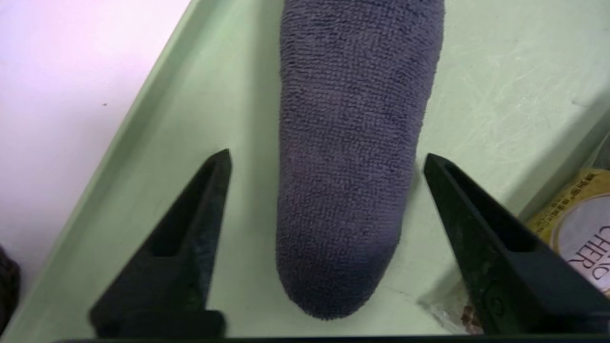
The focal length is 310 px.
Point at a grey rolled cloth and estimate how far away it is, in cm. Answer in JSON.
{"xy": [352, 157], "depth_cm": 9.1}
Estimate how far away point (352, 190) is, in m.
0.091
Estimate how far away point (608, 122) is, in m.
0.129
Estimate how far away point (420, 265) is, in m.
0.143
